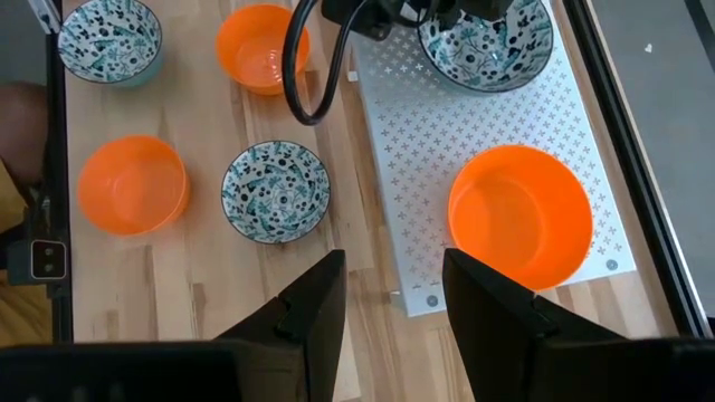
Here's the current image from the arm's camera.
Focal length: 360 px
Q1. Compute the up-down displacement of the speckled bowl at (489, 55) from the gripper's pointing axis in the end effector's frame.
A1. up: 6.6 cm

Q2. What lateral offset separates the speckled bowl at (489, 55) from the gripper's fingertips?
A2. right: 11.4 cm

Q3. what's the forward distance to the speckled bowl at (489, 55) from the fingertips along the approach axis
A3. 29.2 cm

